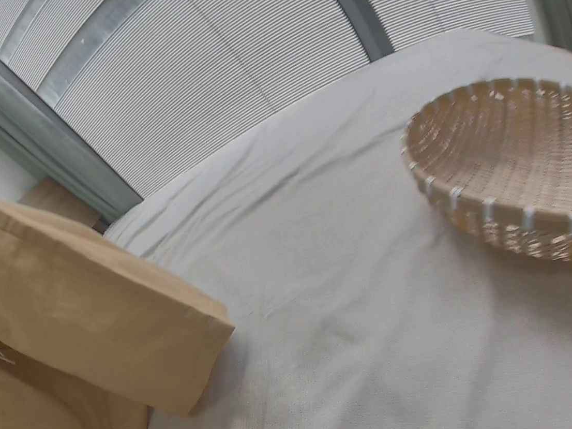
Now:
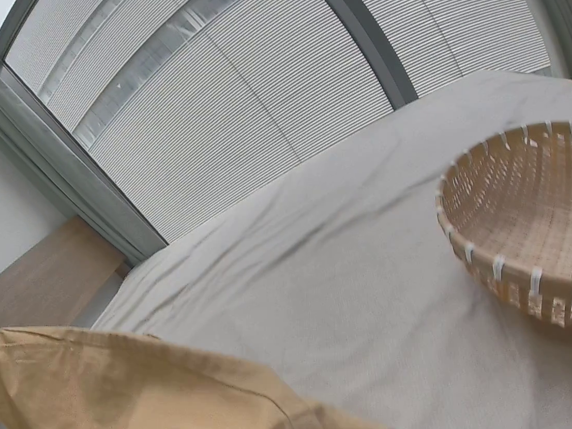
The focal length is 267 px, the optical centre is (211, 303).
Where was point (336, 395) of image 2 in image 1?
[314, 317]
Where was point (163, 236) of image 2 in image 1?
[138, 192]
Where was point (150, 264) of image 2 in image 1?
[127, 218]
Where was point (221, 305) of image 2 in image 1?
[202, 251]
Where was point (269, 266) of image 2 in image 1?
[246, 211]
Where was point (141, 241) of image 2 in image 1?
[116, 198]
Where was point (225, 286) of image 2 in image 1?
[204, 233]
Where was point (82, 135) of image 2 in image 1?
[46, 94]
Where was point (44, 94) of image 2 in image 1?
[5, 55]
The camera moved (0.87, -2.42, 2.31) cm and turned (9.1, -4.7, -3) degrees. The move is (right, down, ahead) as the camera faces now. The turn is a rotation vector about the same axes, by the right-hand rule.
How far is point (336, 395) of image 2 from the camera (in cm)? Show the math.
In image 1: (314, 317)
Lens distortion: too large to triangulate
Estimated depth ≈ 23.9 cm
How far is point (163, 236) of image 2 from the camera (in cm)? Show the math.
In image 1: (138, 192)
Lens distortion: too large to triangulate
Estimated depth ≈ 154.9 cm
